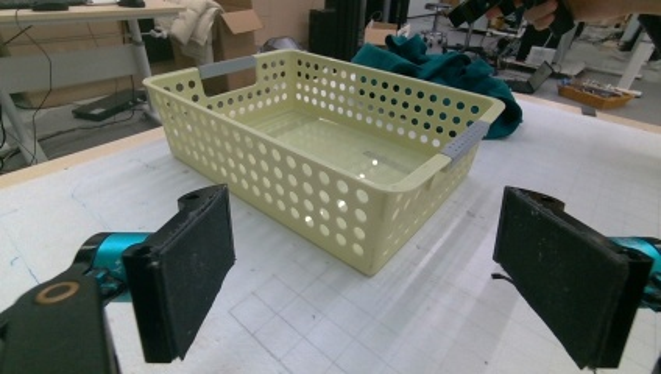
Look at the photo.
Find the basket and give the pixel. (328, 147)
